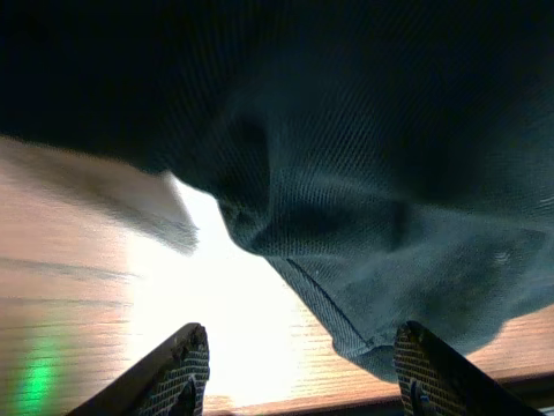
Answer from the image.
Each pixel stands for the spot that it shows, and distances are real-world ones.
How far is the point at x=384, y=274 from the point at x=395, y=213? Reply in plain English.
About 1.1 in.
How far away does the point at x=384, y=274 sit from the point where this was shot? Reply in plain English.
Roughly 4.7 in.
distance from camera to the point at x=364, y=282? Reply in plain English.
It's roughly 4.7 in from the lens.
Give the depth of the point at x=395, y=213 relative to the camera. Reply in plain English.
Depth: 3.9 in.
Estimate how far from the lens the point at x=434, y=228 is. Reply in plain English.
Estimated at 4.2 in.
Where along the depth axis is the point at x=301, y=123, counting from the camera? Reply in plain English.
3.0 in, roughly.
